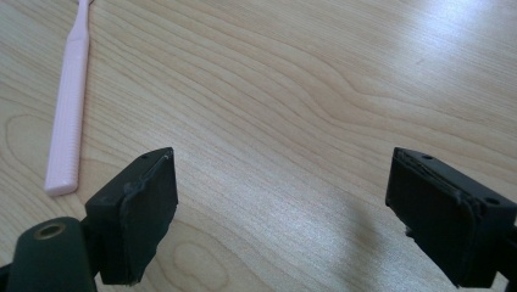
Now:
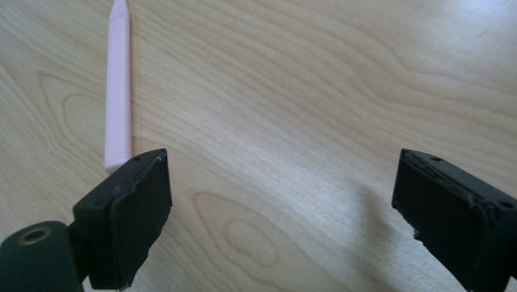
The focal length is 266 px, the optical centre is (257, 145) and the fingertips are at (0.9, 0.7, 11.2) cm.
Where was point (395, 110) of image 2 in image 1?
[345, 128]
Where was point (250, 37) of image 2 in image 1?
[209, 60]
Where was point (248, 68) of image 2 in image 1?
[205, 90]
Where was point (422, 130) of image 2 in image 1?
[371, 147]
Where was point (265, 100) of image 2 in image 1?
[220, 120]
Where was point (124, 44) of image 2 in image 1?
[80, 65]
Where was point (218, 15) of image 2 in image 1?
[179, 40]
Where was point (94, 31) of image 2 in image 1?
[50, 52]
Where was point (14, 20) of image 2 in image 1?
out of view
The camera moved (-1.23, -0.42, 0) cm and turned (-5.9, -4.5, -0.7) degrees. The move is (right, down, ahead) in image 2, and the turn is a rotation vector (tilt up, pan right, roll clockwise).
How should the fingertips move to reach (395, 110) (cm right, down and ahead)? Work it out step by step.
In image 1: (345, 128)
Lens distortion: small
Without the rotation = (345, 128) rotated by (5.9, 4.5, 0.7) degrees = (370, 101)
Parallax in x = 370 - 395 = -25 px
Pixels from centre = 370 - 257 = 113 px
Depth = (focal length × move right - pixels from centre × move ahead) / parallax = (266 × (-1.23) - 113 × 0) / (-25) = (-327.18 - 0) / (-25) = -327.18 / (-25) = 13.1 cm
Right of the camera = (x - centre x) × depth / focal length = (395 - 257) × 13.1 / 266 = 6.8 cm
Down from the camera = (y - centre y) × depth / focal length = (110 - 145) × 13.1 / 266 = -1.7 cm
From the fingertips = (right, down, depth) - fingertips = (6.8, -1.7, 13.1) - (0.9, 0.7, 11.2) = (5.9, -2.4, 1.9) cm
Between the fingers? no
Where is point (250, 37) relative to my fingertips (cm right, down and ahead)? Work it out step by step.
In image 1: (209, 60)
Lens distortion: small
Without the rotation = (209, 60) rotated by (5.9, 4.5, 0.7) degrees = (230, 29)
Parallax in x = 230 - 250 = -20 px
Pixels from centre = 230 - 257 = -27 px
Depth = (focal length × move right - pixels from centre × move ahead) / parallax = (266 × (-1.23) - (-27) × 0) / (-20) = (-327.18 - 0) / (-20) = -327.18 / (-20) = 16.4 cm
Right of the camera = (x - centre x) × depth / focal length = (250 - 257) × 16.4 / 266 = -0.4 cm
Down from the camera = (y - centre y) × depth / focal length = (37 - 145) × 16.4 / 266 = -6.7 cm
From the fingertips = (right, down, depth) - fingertips = (-0.4, -6.7, 16.4) - (0.9, 0.7, 11.2) = (-1.3, -7.4, 5.2) cm
Between the fingers? no
